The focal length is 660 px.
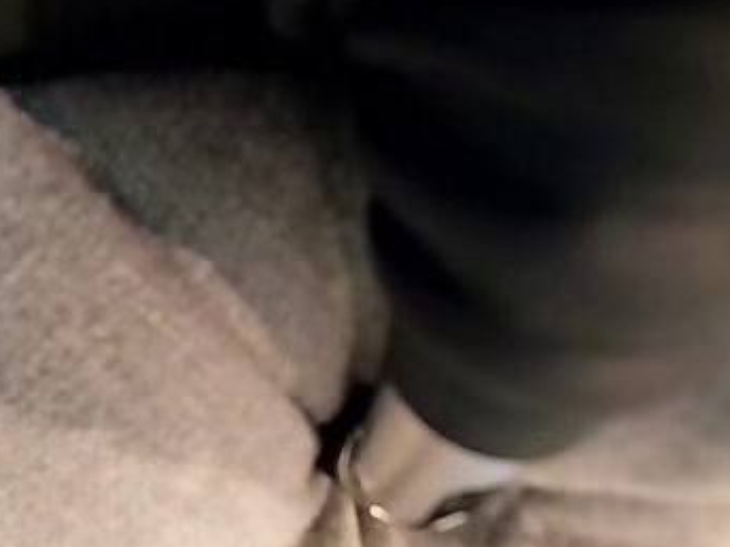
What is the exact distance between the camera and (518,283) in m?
0.065

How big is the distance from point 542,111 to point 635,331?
0.023 metres

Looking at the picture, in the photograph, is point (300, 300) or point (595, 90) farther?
point (300, 300)

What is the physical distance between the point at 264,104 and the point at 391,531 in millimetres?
62

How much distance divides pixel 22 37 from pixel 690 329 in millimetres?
78

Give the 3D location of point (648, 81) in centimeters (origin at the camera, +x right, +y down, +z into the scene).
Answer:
(2.0, -1.3, 5.2)

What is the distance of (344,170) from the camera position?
0.079m

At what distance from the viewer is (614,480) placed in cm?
8.2

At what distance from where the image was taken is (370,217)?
0.248ft

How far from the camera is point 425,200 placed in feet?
0.221

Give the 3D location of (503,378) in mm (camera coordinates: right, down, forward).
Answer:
(15, 11, 72)

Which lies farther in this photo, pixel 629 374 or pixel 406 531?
pixel 406 531

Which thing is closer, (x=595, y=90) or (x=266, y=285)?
(x=595, y=90)

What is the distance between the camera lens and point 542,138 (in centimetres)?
5.9

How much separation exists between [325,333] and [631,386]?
3.4 cm

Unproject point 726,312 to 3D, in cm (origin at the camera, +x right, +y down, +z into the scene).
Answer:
(3.4, 0.4, 6.6)

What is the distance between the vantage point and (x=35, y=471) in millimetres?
65

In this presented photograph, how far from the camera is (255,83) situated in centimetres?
7.9

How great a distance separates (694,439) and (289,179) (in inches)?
2.19

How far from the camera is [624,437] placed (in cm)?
8.0

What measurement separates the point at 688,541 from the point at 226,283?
0.224 ft
